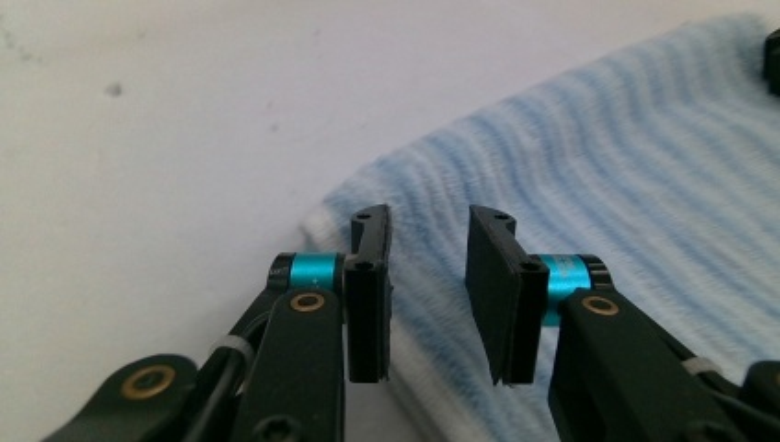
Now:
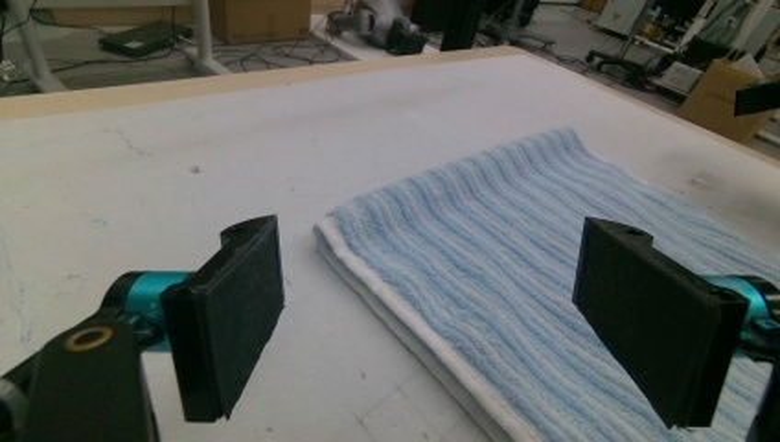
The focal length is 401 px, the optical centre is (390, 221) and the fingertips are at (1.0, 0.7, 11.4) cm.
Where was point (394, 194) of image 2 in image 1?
[452, 151]
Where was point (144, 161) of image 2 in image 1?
[30, 72]
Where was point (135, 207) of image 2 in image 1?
[0, 160]
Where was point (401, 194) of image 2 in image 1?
[466, 151]
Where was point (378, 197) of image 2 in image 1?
[421, 160]
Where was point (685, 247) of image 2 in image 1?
out of view
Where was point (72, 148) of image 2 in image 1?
out of view
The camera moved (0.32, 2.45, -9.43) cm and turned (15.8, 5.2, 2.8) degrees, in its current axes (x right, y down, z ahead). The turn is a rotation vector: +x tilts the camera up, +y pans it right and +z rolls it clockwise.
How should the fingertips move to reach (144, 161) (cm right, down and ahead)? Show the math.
In image 1: (30, 72)
Lens distortion: small
With the camera's turn undone = (30, 72) rotated by (-15.8, -5.2, -2.8) degrees = (-22, 200)
Disparity in x = -22 - 144 = -166 px
Pixels from centre = -22 - 390 = -412 px
Depth = (focal length * move right - pixels from centre * move ahead) / disparity = (401 * 0.32 - (-412) * (-9.43)) / (-166) = (128.32 - 3885.16) / (-166) = -3756.84 / (-166) = 22.6 cm
Right of the camera ≈ -14.0 cm
Down from the camera ≈ -3.4 cm
Offset = (right, down, depth) - fingertips = (-14.0, -3.4, 22.6) - (1.0, 0.7, 11.4) = (-15.0, -4.1, 11.2) cm
Between the fingers? no
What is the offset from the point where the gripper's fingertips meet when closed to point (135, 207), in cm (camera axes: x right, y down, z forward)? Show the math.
In image 1: (0, 160)
Lens distortion: small
With the camera's turn undone = (0, 160) rotated by (-15.8, -5.2, -2.8) degrees = (-79, 293)
Disparity in x = -79 - 135 = -214 px
Pixels from centre = -79 - 390 = -469 px
Depth = (focal length * move right - pixels from centre * move ahead) / disparity = (401 * 0.32 - (-469) * (-9.43)) / (-214) = (128.32 - 4422.67) / (-214) = -4294.35 / (-214) = 20.1 cm
Right of the camera ≈ -13.0 cm
Down from the camera ≈ -0.7 cm
Offset = (right, down, depth) - fingertips = (-13.0, -0.7, 20.1) - (1.0, 0.7, 11.4) = (-14.0, -1.4, 8.7) cm
Between the fingers? no
